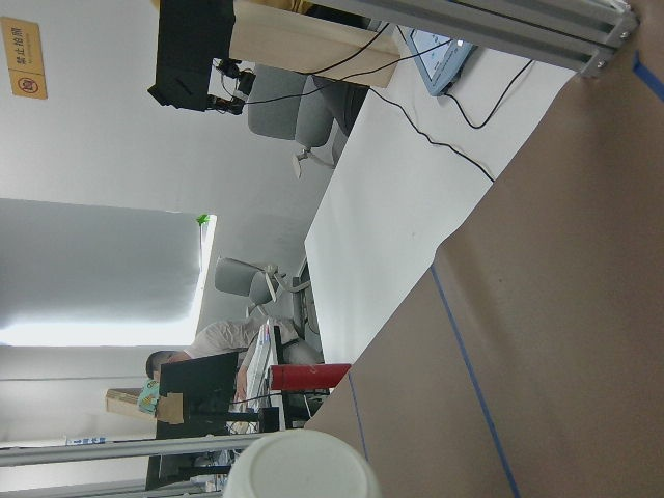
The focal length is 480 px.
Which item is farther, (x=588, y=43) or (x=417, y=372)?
(x=417, y=372)

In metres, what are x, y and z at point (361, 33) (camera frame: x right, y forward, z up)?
(0.068, 1.146, 0.511)

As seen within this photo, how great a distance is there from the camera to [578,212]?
1.683 feet

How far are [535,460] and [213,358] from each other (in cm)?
165.2

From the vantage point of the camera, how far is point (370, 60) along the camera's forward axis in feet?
3.74

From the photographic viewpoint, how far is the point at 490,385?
629 millimetres

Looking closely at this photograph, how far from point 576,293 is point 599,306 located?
0.03 m

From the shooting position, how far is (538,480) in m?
0.54

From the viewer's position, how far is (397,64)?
1.16 meters

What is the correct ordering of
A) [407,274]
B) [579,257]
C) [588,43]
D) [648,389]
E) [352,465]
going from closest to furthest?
[352,465] → [648,389] → [588,43] → [579,257] → [407,274]

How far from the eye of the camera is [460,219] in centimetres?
88.5

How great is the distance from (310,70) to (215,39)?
0.745 feet

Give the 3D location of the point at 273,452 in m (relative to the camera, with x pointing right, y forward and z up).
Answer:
(-0.025, 0.200, -0.086)

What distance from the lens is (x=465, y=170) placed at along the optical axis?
0.88 m

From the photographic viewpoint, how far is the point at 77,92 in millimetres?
2438

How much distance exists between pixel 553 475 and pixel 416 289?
358mm

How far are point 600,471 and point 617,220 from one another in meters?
0.25

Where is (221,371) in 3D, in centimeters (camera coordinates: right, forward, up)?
(-47.9, 205.8, -53.4)

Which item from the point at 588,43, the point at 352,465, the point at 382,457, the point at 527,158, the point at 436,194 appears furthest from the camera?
the point at 436,194

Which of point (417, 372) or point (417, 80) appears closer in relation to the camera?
point (417, 372)

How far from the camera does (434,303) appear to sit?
30.06 inches

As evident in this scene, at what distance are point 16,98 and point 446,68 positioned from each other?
2.38 m

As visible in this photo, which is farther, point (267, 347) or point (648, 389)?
point (267, 347)
